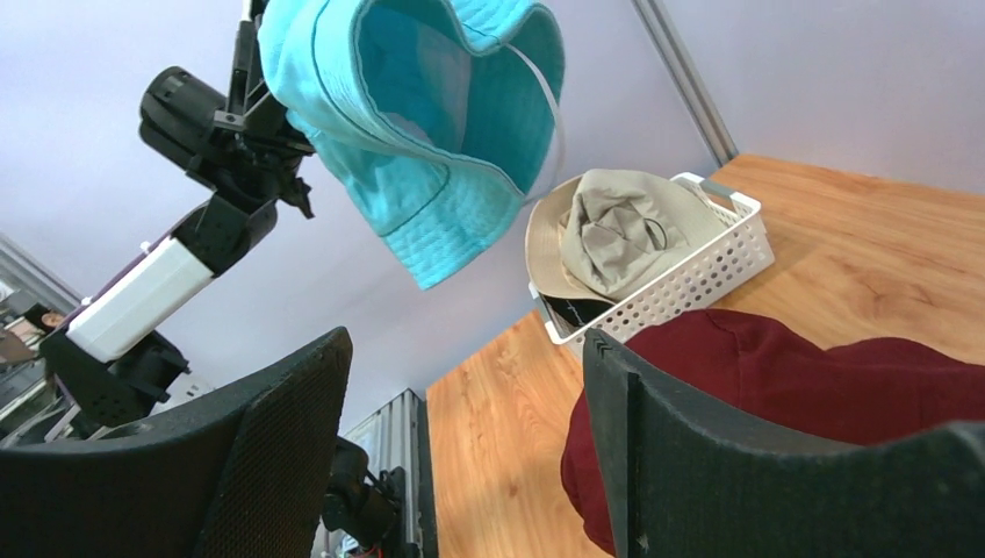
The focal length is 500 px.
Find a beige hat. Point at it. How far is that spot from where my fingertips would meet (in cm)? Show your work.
Where the fingertips would meet: at (467, 341), depth ≈ 14.9 cm
Beige hat: at (620, 221), depth ≈ 72.9 cm
Forward = object depth - fingertip depth = 72.9 - 14.9 = 58.0 cm
Right of the fingertips ≈ 20.0 cm
Down from the fingertips ≈ -9.9 cm
Total distance = √(forward² + right² + down²) = √(58.0² + 20.0² + (-9.9)²) = 62.1 cm
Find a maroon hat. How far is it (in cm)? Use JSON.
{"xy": [874, 390], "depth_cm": 22.2}
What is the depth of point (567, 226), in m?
0.755
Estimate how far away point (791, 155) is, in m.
0.739
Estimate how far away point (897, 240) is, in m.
0.525
